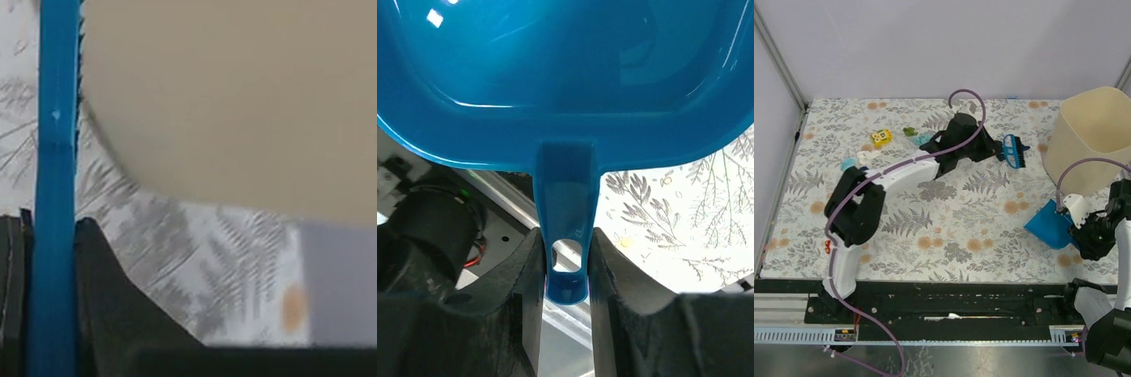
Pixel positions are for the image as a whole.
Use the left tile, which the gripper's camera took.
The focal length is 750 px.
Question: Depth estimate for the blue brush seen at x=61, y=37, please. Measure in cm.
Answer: 14.7 cm.

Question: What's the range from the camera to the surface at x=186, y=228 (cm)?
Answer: 47.2 cm.

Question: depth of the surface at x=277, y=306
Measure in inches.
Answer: 22.8 in.

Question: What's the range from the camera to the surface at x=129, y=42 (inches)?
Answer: 13.1 in.

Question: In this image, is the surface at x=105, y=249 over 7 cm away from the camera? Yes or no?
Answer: Yes.

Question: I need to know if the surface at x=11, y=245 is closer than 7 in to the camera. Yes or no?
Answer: Yes.

